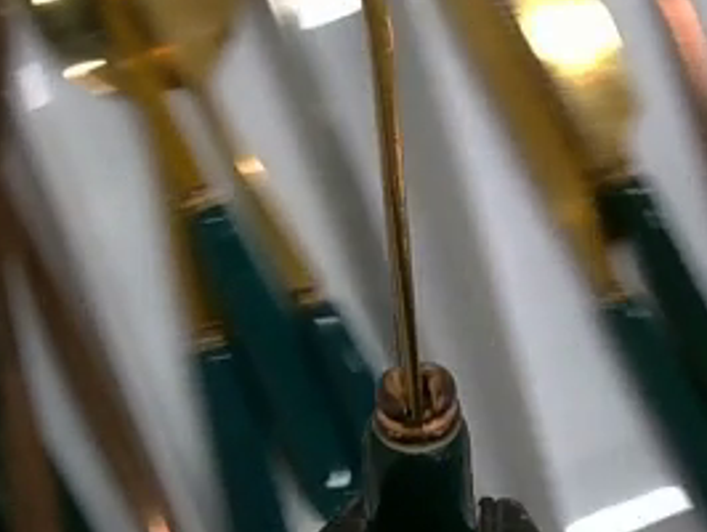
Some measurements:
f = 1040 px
Q1. is pixel <418, 264> closer than 20 cm to the camera
Yes or no?
A1. No.

Q2. Roughly how far is pixel <41, 336> from pixel <75, 49> in the actual scene in centimeters? Leave out the unit.
A2. 6.2

Q3. distance camera pixel <155, 389>
(Unit: centimeters) Leave out the unit.
A3. 24.6

Q4. So how far away from us is pixel <535, 501> in this picture in centimeters? Leave out the unit.
A4. 26.3

Q5. What's the depth to pixel <41, 336> in centimeters? Leave out the unit.
A5. 24.0

Q6. does pixel <570, 160> sit further than 57 cm away from the lens
Yes or no?
A6. No.

